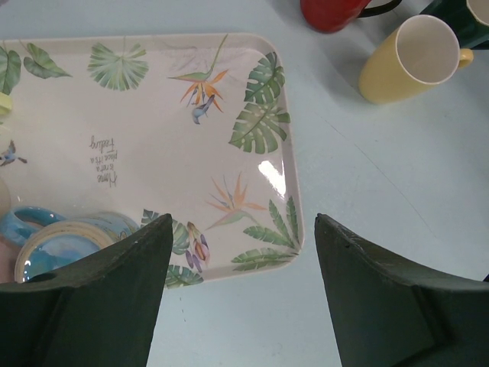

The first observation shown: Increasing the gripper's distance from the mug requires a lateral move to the left.
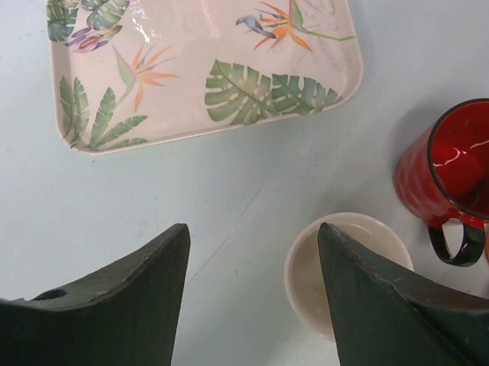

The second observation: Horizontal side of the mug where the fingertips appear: left
